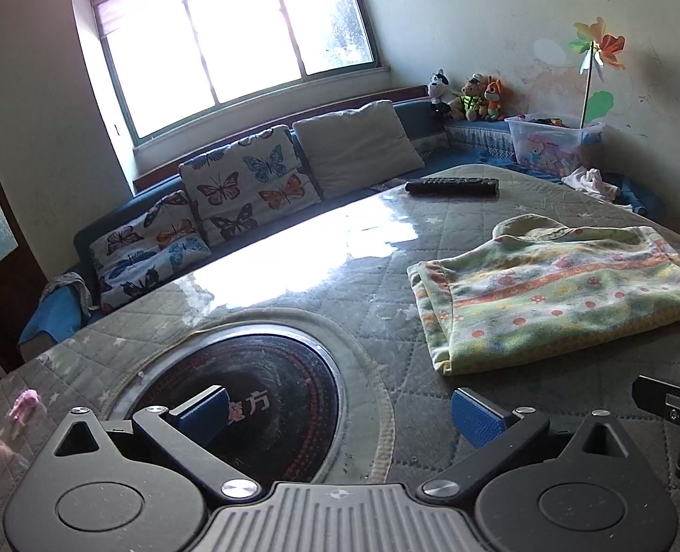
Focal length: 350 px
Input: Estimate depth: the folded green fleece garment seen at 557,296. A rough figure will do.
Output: 249 millimeters
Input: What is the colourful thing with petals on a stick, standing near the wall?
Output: It is a toy pinwheel.
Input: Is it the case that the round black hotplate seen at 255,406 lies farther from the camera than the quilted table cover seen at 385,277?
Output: No
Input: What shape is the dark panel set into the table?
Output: Round
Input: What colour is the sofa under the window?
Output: Blue
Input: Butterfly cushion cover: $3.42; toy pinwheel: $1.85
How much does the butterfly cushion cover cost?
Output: The butterfly cushion cover costs $3.42.
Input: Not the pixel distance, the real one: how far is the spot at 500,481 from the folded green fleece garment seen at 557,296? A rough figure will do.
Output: 246 millimeters
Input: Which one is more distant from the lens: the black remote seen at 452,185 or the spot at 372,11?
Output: The spot at 372,11
